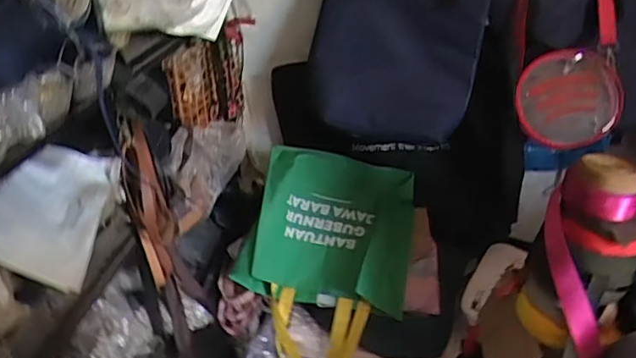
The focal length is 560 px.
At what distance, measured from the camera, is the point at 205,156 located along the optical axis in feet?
3.509

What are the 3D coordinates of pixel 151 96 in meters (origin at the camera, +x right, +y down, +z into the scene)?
(-0.250, -0.124, 0.832)

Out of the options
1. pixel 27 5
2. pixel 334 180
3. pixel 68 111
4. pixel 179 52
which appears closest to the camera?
pixel 27 5

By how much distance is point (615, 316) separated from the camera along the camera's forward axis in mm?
897

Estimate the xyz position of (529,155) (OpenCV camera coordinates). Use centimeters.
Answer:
(53.2, -6.0, 142.8)

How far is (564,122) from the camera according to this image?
120.2cm

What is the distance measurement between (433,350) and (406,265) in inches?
8.73

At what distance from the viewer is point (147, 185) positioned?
90.4 cm

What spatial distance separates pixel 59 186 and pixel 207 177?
34.1 centimetres

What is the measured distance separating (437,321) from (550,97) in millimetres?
566

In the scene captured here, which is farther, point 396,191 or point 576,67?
point 396,191

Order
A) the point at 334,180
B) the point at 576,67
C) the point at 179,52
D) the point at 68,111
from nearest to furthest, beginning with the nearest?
the point at 68,111, the point at 179,52, the point at 576,67, the point at 334,180

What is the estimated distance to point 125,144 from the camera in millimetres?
861

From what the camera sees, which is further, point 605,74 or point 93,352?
point 605,74

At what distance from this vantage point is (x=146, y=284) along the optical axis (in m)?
1.019

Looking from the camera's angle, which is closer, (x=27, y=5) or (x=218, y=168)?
(x=27, y=5)

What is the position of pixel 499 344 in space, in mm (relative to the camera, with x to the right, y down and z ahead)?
(356, 325, 1120)

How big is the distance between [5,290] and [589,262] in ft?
2.679

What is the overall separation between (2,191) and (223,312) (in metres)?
0.717

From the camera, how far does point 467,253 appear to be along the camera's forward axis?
1544 millimetres

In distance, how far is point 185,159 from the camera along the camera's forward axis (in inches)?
40.96

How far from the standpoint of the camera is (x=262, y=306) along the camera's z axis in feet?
4.482

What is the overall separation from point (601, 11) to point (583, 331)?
0.642 metres
